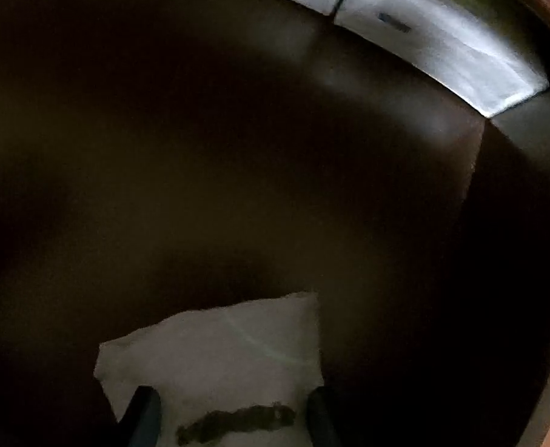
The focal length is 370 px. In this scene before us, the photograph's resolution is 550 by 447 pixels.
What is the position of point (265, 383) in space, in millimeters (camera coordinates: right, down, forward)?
(-2, 49, 109)

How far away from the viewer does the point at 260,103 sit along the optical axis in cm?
15.1

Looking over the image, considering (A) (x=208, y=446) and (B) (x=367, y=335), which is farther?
(B) (x=367, y=335)

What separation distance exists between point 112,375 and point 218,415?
0.127 ft

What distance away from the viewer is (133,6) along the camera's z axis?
0.149 m

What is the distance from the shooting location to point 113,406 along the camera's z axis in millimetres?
104

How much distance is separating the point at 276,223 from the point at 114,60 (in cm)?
10.1

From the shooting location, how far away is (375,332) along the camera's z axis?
0.147 m

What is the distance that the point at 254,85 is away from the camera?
0.152 meters

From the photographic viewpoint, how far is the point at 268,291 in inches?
5.57

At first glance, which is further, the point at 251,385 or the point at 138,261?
the point at 138,261

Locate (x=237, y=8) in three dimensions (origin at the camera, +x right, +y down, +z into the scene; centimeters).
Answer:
(-1.4, -10.4, 15.6)

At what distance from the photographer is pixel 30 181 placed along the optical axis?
132mm

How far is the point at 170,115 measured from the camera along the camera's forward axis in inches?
5.69

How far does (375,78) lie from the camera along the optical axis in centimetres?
16.2

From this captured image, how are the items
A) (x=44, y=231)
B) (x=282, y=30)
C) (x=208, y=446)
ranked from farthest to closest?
(x=282, y=30) → (x=44, y=231) → (x=208, y=446)

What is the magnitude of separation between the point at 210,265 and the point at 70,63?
11.2 cm

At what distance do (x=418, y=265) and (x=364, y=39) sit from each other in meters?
0.109

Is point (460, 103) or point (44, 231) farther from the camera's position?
point (460, 103)

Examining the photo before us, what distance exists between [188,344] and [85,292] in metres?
0.051

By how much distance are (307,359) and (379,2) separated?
0.146m

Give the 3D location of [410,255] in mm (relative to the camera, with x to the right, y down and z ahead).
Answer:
(58, 12, 154)

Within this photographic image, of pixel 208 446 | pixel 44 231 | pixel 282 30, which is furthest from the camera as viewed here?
pixel 282 30
